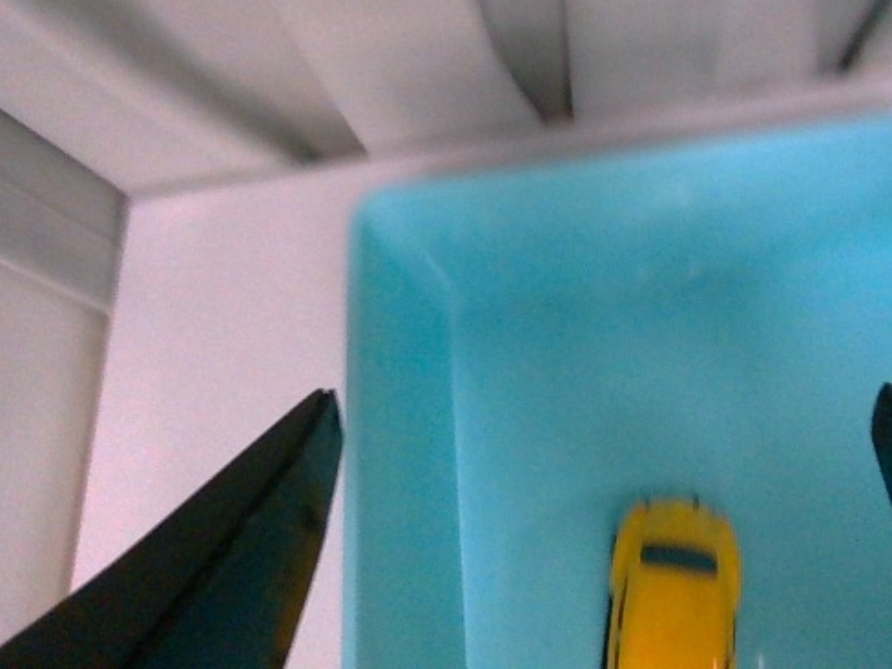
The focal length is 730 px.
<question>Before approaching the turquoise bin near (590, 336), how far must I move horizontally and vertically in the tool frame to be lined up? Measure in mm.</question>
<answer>right by 18 / down by 128</answer>
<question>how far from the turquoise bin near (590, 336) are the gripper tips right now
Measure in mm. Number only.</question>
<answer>222</answer>
